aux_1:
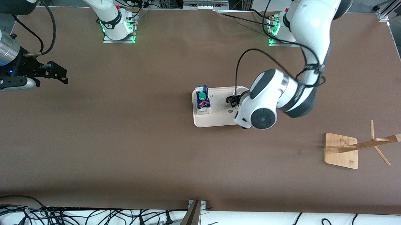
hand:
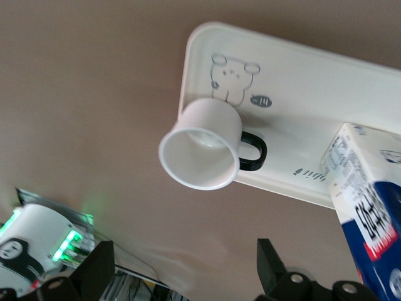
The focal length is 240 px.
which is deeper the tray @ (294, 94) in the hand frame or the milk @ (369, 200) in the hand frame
The tray
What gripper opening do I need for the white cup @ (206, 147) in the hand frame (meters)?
0.089 meters
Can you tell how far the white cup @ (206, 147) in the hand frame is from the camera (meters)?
0.376 meters
